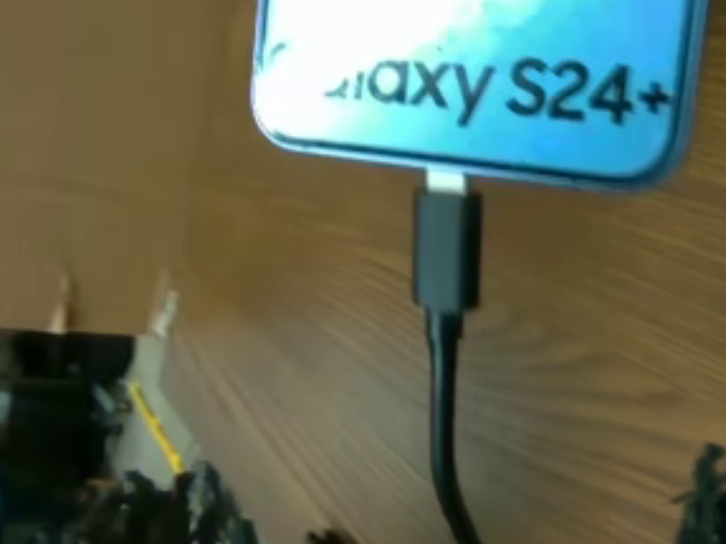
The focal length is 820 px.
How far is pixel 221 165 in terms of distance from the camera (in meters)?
0.833

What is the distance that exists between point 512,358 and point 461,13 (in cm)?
33.8

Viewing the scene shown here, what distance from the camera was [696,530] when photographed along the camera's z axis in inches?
3.53

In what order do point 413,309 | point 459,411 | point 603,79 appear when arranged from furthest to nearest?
point 413,309, point 459,411, point 603,79

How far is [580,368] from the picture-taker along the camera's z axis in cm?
40.1

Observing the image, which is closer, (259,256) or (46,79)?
(259,256)

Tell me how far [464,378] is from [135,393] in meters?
2.910

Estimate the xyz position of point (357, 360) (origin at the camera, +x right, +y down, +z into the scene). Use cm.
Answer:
(-0.2, 6.1, 58.1)

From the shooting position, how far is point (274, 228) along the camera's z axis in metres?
0.716

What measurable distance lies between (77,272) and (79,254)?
0.018 metres

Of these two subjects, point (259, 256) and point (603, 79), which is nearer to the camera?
point (603, 79)

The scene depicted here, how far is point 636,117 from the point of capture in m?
0.114

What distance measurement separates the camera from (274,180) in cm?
72.6

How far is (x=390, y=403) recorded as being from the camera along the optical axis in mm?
539

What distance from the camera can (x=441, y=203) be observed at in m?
0.133

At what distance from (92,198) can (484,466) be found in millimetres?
539

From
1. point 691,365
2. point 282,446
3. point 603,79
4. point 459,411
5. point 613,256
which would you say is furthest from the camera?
point 282,446

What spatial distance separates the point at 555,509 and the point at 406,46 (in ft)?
1.083

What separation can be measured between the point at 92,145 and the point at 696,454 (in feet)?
2.174

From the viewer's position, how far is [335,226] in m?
0.625

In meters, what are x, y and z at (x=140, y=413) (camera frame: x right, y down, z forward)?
(-0.806, 0.515, 3.139)

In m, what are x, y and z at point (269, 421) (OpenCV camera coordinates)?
(-0.074, 0.121, 0.689)
